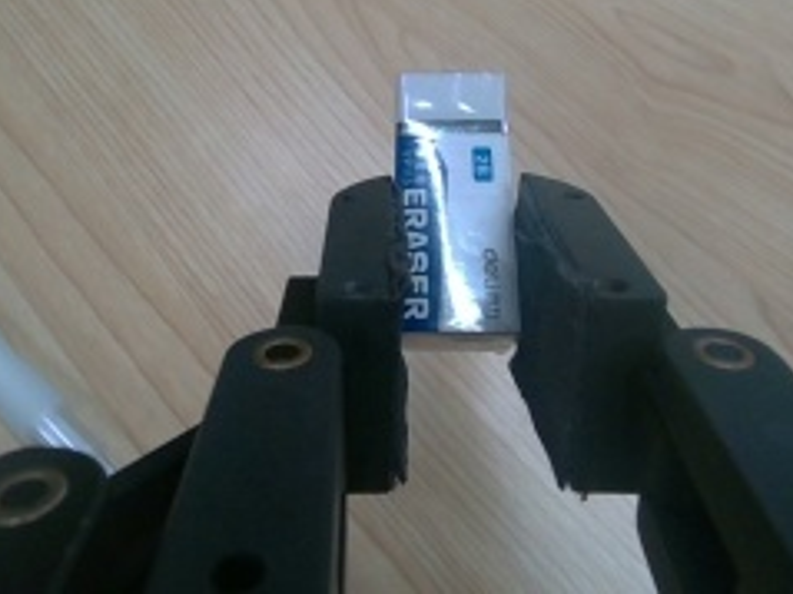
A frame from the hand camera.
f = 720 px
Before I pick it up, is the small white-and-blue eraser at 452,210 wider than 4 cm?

no

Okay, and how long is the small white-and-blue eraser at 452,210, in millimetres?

approx. 37 mm

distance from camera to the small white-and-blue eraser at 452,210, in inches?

approx. 3.7 in

